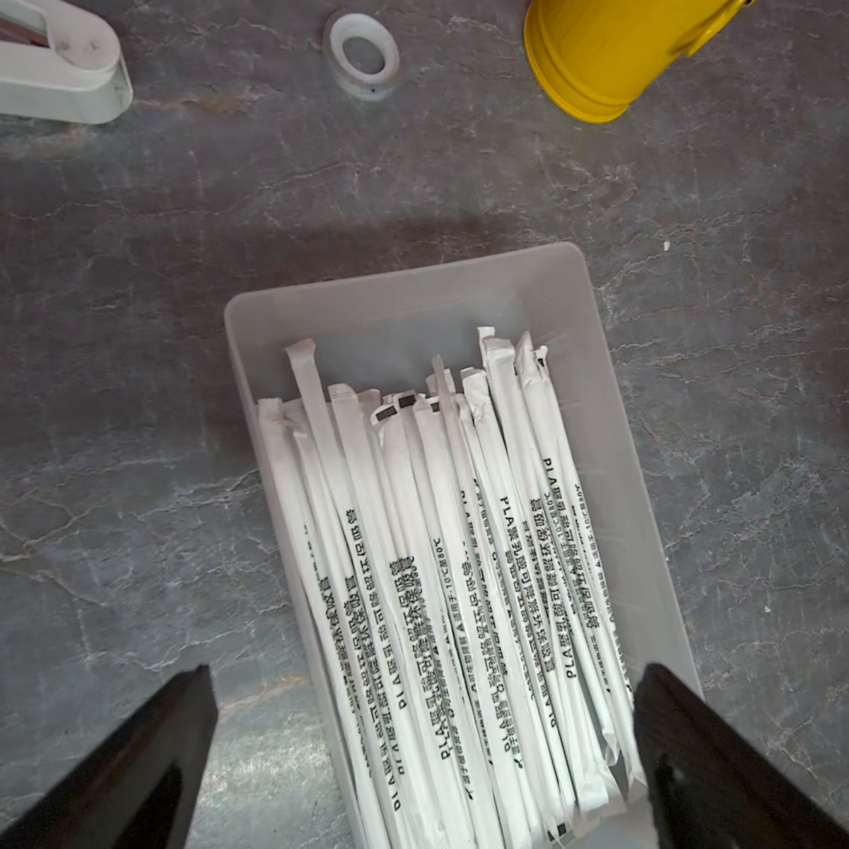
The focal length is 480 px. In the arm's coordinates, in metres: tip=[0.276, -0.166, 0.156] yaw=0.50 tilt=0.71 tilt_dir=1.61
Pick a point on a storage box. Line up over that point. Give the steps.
Storage box: at (380, 322)
Where the gripper would land: (317, 582)
Error right in the image ≈ 0.030 m
Error up in the image ≈ 0.122 m
Image right, in the arm's axes = (cos(yaw), sin(yaw)) = (cos(0.50), sin(0.50)) = (0.878, 0.479)
Image up, in the arm's axes = (-sin(yaw), cos(yaw)) = (-0.479, 0.878)
Move = error right × image right + error up × image up = 0.030 × (0.878, 0.479) + 0.122 × (-0.479, 0.878) = (-0.032, 0.121) m
New position = tip + move = (0.276, -0.166) + (-0.032, 0.121) = (0.244, -0.045) m
Distance to move = √((-0.032)² + 0.121²) = 0.125 m
Lined up before the move (within 0.02 m)? 0.125 ≥ 0.02, so no
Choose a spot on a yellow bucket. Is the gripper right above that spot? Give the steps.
Yellow bucket: at (597, 45)
Where the gripper would land: (317, 582)
Error right in the image ≈ 0.152 m
Error up in the image ≈ 0.284 m
Image right, in the arm's axes = (cos(yaw), sin(yaw)) = (cos(0.50), sin(0.50)) = (0.878, 0.479)
Image up, in the arm's axes = (-sin(yaw), cos(yaw)) = (-0.479, 0.878)
Move = error right × image right + error up × image up = 0.152 × (0.878, 0.479) + 0.284 × (-0.479, 0.878) = (-0.003, 0.322) m
New position = tip + move = (0.276, -0.166) + (-0.003, 0.322) = (0.273, 0.156) m
Distance to move = √((-0.003)² + 0.322²) = 0.322 m
Lined up (within 0.02 m)? 0.322 ≥ 0.02, so no
